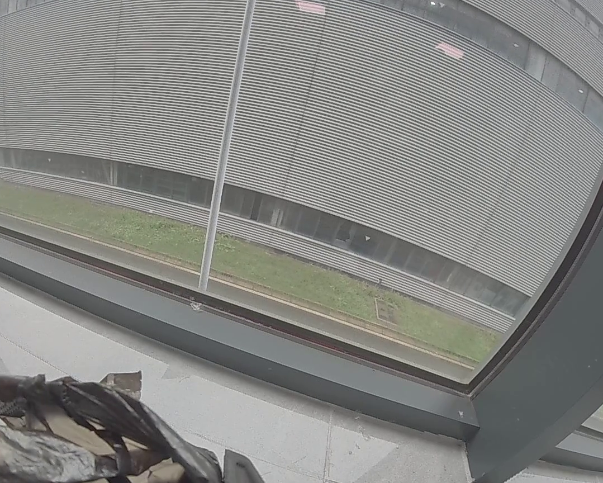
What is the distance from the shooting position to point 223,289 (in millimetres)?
453

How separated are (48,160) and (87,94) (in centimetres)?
14.5

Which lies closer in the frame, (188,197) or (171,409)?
(171,409)

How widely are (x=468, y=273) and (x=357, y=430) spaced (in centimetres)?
27.6

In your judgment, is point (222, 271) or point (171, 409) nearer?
point (171, 409)

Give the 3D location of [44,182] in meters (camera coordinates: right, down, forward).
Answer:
(-0.446, -0.133, 0.394)

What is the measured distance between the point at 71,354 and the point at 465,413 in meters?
0.643

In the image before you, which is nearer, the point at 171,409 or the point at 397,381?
the point at 171,409

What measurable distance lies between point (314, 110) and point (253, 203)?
0.143 meters

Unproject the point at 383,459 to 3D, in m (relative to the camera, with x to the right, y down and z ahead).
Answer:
(0.136, 0.296, 0.348)

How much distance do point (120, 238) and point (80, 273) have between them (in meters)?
0.100

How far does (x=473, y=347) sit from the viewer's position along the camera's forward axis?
0.454m

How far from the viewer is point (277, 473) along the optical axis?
0.925 feet

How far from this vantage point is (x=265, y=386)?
0.394 metres

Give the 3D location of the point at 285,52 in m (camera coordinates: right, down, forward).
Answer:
(-0.007, -0.228, 0.333)

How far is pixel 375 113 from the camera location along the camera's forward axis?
35.4 centimetres

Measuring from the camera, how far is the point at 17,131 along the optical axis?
358 mm

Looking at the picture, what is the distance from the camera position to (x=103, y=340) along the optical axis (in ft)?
1.160

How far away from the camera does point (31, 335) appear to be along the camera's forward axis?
300mm

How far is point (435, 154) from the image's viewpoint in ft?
1.199

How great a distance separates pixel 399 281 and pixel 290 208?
0.187m
